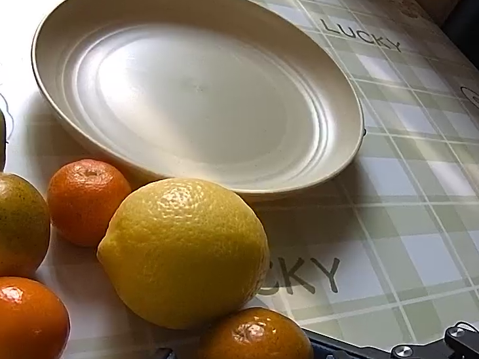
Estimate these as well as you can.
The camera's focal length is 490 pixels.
[request] For a 100 millimeters opening, is the bigger lemon near (185, 253) narrow enough?
(a) Yes
(b) No
[reply] (a)
[request] The small orange near (6, 323) and the plate: which of them is farther from the lens?
(a) the small orange
(b) the plate
[reply] (b)
[request] Estimate how far from the lens the bigger lemon near (185, 253) is.
(a) 37 millimeters
(b) 333 millimeters
(c) 77 millimeters
(d) 160 millimeters
[reply] (d)
